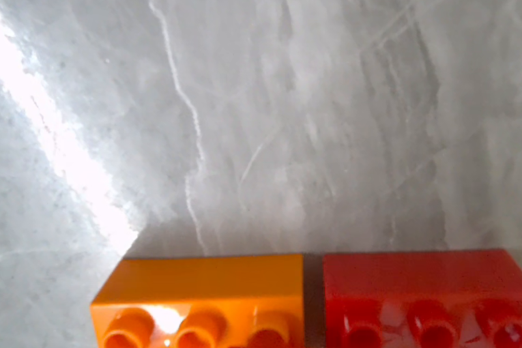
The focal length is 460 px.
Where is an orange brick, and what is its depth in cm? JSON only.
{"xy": [171, 310], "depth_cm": 10.3}
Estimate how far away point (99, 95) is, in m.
0.11
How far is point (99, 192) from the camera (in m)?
0.12
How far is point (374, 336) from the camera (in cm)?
10.4
